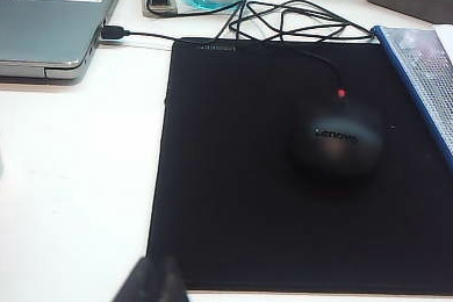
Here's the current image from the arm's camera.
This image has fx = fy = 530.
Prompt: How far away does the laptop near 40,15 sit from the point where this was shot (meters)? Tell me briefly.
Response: In camera coordinates, the laptop near 40,15 has a depth of 0.506 meters.

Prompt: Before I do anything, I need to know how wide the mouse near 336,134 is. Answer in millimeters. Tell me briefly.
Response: The width of the mouse near 336,134 is 61 millimeters.

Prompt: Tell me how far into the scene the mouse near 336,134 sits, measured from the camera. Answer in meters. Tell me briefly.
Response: Measured from the camera, the mouse near 336,134 is 0.340 meters away.

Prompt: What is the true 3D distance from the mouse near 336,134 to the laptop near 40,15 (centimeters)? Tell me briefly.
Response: The estimated distance from the laptop near 40,15 to the mouse near 336,134 is 30.9 centimeters.

